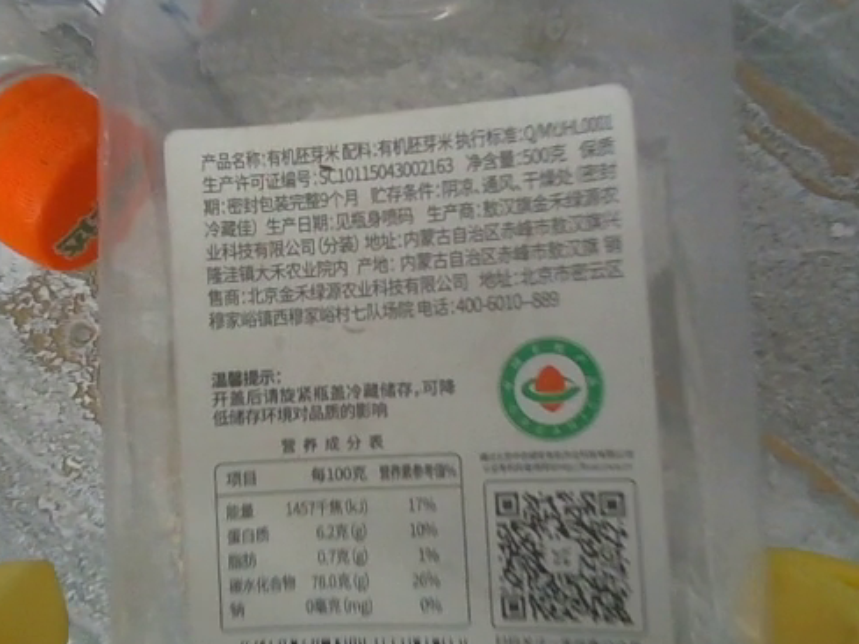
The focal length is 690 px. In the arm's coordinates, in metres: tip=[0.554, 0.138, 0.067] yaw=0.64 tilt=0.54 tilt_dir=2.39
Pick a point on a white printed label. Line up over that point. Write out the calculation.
White printed label: pixel (410, 344)
Where the gripper would land: (401, 586)
Gap right in the image ≈ 0.003 m
Gap up in the image ≈ 0.033 m
Image right, in the arm's axes = (cos(yaw), sin(yaw)) = (cos(0.64), sin(0.64)) = (0.802, 0.597)
Image up, in the arm's axes = (-sin(yaw), cos(yaw)) = (-0.597, 0.802)
Move = gap right * image right + gap up * image up = 0.003 * (0.802, 0.597) + 0.033 * (-0.597, 0.802) = (-0.017, 0.028) m
Goal = tip + move = (0.554, 0.138) + (-0.017, 0.028) = (0.537, 0.166) m
Length of the move = sqrt((-0.017)^2 + 0.028^2) = 0.033 m
Lined up before moving (within 0.02 m)? 0.033 >= 0.02, so no
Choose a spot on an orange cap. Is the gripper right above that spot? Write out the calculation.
Orange cap: pixel (23, 169)
Where the gripper would land: (401, 586)
Gap right in the image ≈ -0.058 m
Gap up in the image ≈ 0.062 m
Image right, in the arm's axes = (cos(yaw), sin(yaw)) = (cos(0.64), sin(0.64)) = (0.802, 0.597)
Image up, in the arm's axes = (-sin(yaw), cos(yaw)) = (-0.597, 0.802)
Move = gap right * image right + gap up * image up = -0.058 * (0.802, 0.597) + 0.062 * (-0.597, 0.802) = (-0.084, 0.015) m
Goal = tip + move = (0.554, 0.138) + (-0.084, 0.015) = (0.470, 0.153) m
Length of the move = sqrt((-0.084)^2 + 0.015^2) = 0.085 m
Lined up (within 0.02 m)? 0.085 >= 0.02, so no
